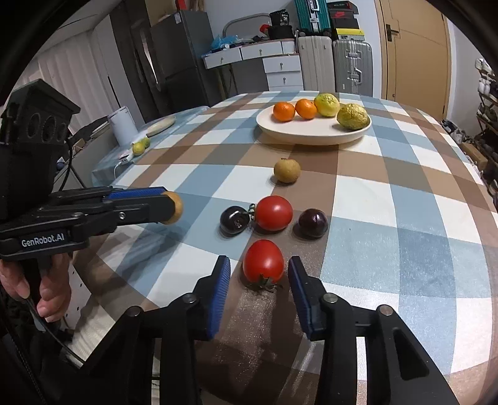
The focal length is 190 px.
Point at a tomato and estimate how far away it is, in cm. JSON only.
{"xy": [274, 212], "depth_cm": 15.2}
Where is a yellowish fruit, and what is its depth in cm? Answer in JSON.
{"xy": [286, 170], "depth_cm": 19.6}
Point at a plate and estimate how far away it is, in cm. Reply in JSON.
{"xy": [320, 130], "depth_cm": 28.9}
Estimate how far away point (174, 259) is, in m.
0.167
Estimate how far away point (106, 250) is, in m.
0.192
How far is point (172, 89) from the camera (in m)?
1.868
